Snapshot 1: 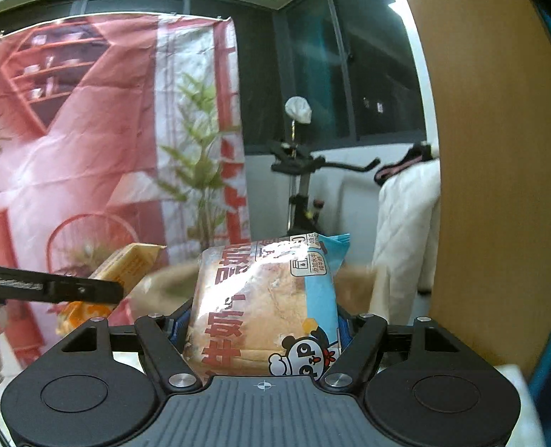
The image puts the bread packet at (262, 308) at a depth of 107 millimeters.
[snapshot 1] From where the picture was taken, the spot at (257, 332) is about 100 millimeters away.
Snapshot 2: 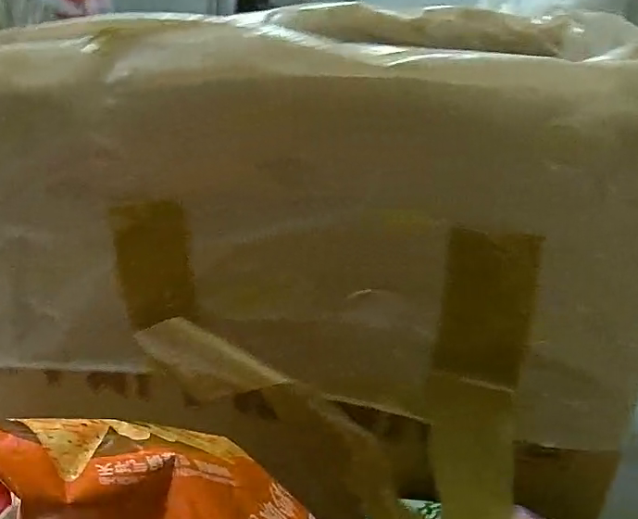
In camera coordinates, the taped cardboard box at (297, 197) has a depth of 213 millimeters.
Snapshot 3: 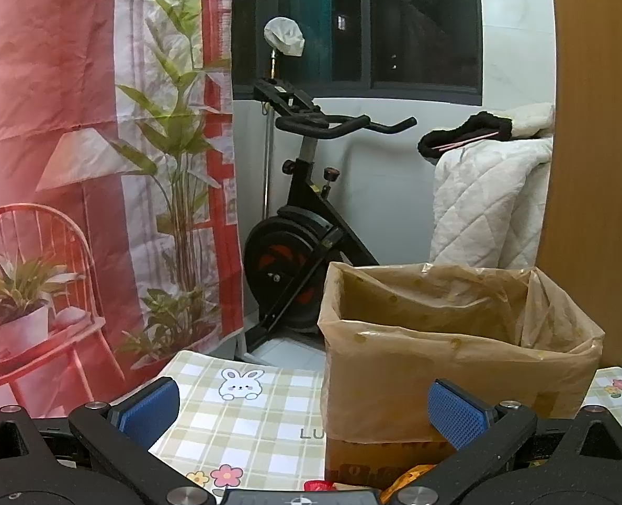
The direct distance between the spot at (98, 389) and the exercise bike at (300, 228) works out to 869 millimeters.
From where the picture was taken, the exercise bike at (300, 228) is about 1404 millimeters away.
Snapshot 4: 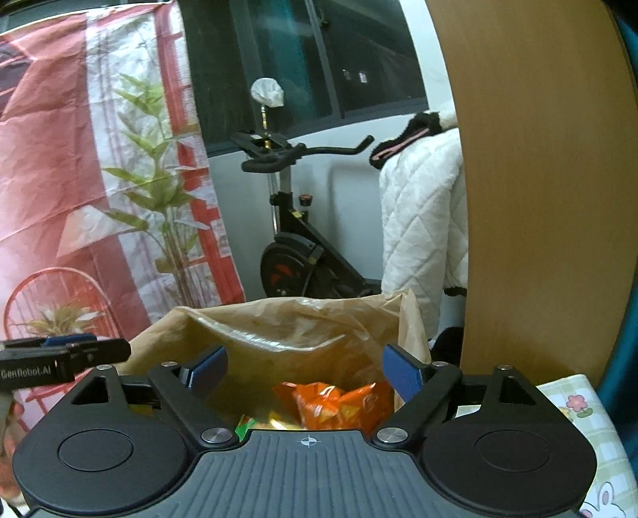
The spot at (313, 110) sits 1402 millimeters from the camera.
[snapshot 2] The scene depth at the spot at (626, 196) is 187 millimeters.
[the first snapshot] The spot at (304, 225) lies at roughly 1326 millimeters from the camera.
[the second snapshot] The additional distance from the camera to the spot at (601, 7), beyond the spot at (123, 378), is 405 millimeters.
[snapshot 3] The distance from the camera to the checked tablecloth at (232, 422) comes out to 530 millimeters.
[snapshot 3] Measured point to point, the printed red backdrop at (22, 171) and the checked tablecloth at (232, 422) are 685 millimeters apart.
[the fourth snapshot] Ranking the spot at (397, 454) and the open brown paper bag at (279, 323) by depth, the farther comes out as the open brown paper bag at (279, 323).
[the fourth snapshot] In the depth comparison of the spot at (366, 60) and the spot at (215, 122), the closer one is the spot at (366, 60).
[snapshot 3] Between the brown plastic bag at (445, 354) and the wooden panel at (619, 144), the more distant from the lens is the wooden panel.
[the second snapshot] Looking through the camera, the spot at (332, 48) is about 191 millimeters away.
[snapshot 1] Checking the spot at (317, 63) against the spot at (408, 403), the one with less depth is the spot at (408, 403).
